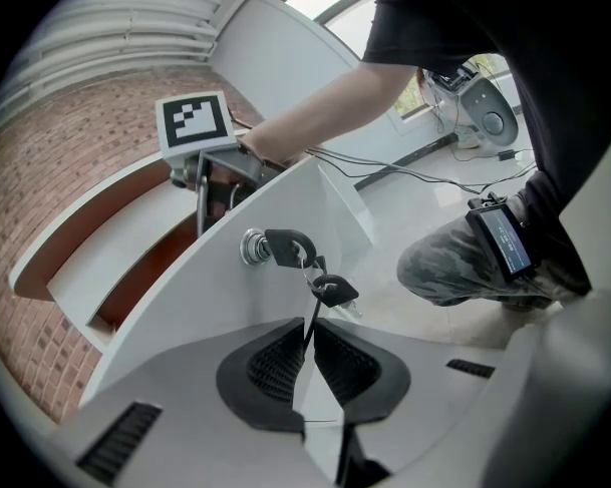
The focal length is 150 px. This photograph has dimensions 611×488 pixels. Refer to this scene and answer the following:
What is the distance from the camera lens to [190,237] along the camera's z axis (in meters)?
0.221

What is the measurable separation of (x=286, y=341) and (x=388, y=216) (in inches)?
43.01

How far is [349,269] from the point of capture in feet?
2.767

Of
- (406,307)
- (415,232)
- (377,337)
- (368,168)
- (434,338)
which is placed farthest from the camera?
(368,168)

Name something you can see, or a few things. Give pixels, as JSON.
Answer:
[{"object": "hanging key", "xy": [335, 290]}, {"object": "lock", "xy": [255, 248]}, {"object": "brick wall", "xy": [80, 175]}]

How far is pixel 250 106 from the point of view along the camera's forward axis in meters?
1.375

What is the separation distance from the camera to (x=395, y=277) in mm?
607

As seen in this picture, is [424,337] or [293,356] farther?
[424,337]

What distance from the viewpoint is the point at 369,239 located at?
2.740 ft

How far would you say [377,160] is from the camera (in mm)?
1469

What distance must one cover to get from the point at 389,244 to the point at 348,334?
836mm

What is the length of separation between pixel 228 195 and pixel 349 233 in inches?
31.44

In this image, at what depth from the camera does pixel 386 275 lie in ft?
2.124

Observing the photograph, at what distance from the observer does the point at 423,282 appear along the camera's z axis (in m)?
0.239

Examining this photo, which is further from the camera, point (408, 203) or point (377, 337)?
point (408, 203)

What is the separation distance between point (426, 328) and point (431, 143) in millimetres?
1773

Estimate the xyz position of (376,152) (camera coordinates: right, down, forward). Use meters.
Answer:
(0.776, -1.002, 1.416)

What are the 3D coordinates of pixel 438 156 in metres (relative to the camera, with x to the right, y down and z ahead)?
(1.259, -0.827, 1.029)
